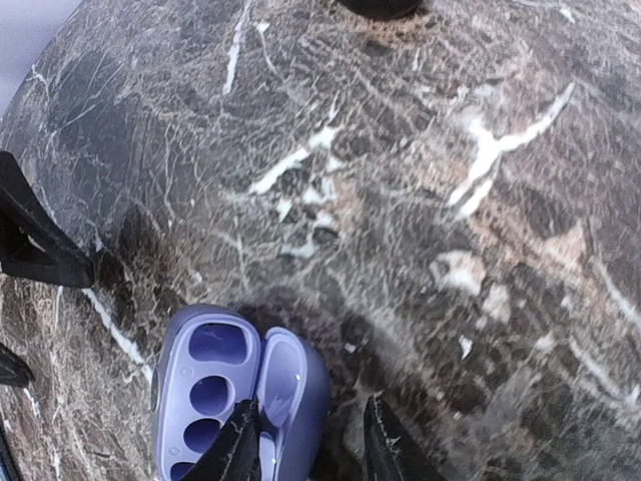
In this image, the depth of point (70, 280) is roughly 0.132 metres.
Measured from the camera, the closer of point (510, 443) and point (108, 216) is point (510, 443).
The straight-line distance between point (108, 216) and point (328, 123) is 0.122 metres.
